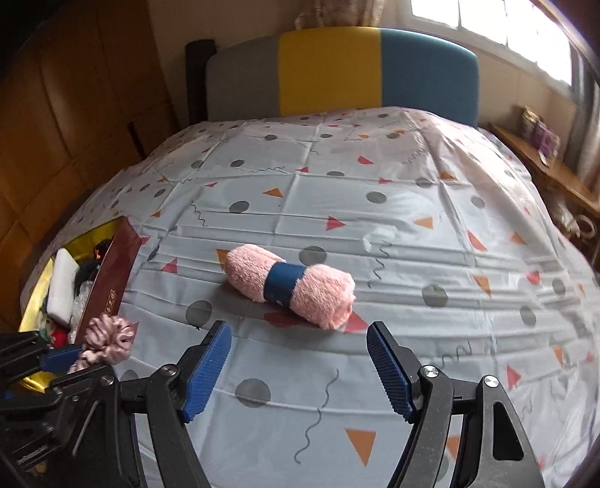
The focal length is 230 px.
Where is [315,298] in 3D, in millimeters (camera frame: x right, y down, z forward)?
(14, 29, 185)

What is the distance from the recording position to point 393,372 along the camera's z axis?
7.6cm

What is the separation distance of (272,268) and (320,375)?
0.335ft

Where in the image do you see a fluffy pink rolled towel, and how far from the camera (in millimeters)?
(291, 285), 195 millimeters

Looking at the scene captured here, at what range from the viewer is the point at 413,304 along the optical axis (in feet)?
0.671

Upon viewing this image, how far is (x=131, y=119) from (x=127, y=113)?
44mm

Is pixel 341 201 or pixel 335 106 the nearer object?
pixel 341 201

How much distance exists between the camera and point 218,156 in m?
0.471

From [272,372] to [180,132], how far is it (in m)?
0.970

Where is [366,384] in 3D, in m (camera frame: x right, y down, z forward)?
(0.056, 0.100, 0.164)

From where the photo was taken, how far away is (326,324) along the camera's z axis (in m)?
0.190

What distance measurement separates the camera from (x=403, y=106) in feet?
1.966

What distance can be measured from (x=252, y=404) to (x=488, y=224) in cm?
37.5

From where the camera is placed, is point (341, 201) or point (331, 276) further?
point (341, 201)

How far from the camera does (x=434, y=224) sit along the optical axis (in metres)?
0.268

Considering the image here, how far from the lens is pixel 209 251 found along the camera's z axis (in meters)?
0.275

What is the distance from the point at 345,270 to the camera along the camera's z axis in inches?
9.41

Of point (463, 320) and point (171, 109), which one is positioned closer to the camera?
point (463, 320)
